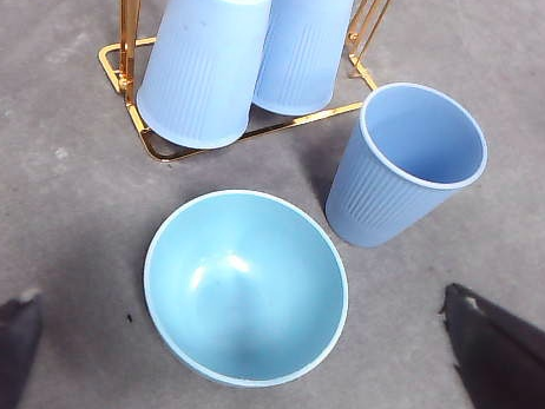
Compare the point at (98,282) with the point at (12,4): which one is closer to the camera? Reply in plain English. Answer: The point at (98,282) is closer to the camera.
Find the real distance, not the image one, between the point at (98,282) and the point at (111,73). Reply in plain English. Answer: approx 18.5 centimeters
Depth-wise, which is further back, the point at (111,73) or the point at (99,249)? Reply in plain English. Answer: The point at (111,73) is further away.
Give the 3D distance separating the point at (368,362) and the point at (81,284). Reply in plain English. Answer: Straight line: 19.5 centimeters.
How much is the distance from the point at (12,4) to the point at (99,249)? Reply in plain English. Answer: Around 25.2 centimeters, point to point.
